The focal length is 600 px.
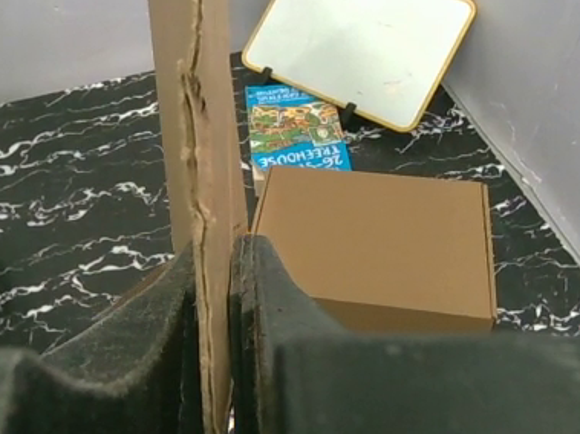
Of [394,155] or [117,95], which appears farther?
[117,95]

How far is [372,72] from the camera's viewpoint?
0.857m

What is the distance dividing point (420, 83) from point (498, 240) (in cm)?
24.3

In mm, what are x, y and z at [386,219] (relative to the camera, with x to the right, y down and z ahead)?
(108, 2, 689)

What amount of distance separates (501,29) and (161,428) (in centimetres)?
82.4

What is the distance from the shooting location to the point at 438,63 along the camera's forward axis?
82.7cm

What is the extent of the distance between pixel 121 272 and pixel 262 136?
26.5 centimetres

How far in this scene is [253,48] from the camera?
3.030 ft

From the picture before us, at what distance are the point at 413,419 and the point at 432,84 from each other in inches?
33.05

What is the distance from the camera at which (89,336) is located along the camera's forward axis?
0.267ft

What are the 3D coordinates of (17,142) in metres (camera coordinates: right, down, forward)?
(-0.410, -0.112, 0.880)

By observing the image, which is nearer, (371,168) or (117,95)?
(371,168)

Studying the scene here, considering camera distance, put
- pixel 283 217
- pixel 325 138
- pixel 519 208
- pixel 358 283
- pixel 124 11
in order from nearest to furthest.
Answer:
pixel 358 283
pixel 283 217
pixel 519 208
pixel 325 138
pixel 124 11

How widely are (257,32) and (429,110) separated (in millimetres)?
289

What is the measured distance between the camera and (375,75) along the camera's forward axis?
0.855 m

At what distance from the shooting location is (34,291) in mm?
715

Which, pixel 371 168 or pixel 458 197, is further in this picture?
pixel 371 168

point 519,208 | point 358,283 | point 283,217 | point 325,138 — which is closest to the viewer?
point 358,283

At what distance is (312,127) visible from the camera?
84.2cm

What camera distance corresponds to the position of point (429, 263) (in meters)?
0.650

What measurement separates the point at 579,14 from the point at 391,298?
37.4 cm

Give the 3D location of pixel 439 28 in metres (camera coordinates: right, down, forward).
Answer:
(0.209, -0.264, 0.833)

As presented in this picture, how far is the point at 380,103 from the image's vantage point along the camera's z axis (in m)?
0.846
